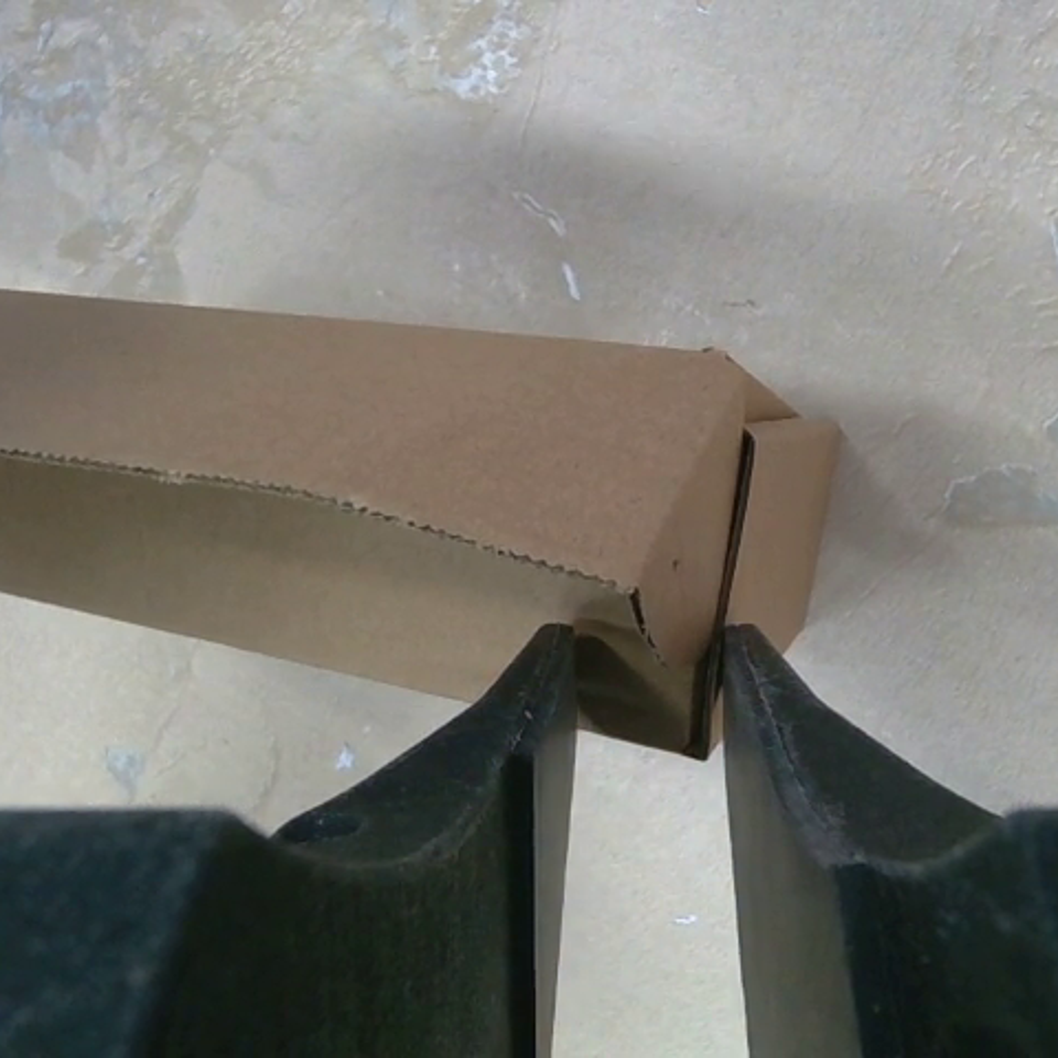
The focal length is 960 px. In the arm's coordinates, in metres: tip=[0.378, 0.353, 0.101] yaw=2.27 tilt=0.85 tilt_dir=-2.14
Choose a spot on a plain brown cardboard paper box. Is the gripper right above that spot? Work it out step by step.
Plain brown cardboard paper box: at (463, 505)
Where the gripper would land: (648, 642)
Gap right in the picture ≈ -0.013 m
Gap up in the picture ≈ 0.023 m
Picture right, in the arm's axes = (cos(yaw), sin(yaw)) = (cos(2.27), sin(2.27)) = (-0.644, 0.765)
Picture up, in the arm's axes = (-sin(yaw), cos(yaw)) = (-0.765, -0.644)
Move = gap right * picture right + gap up * picture up = -0.013 * (-0.644, 0.765) + 0.023 * (-0.765, -0.644) = (-0.009, -0.025) m
Target = tip + move = (0.378, 0.353) + (-0.009, -0.025) = (0.369, 0.328) m
Distance to move = sqrt((-0.009)^2 + (-0.025)^2) = 0.027 m
Lined up (within 0.02 m)? 0.027 >= 0.02, so no
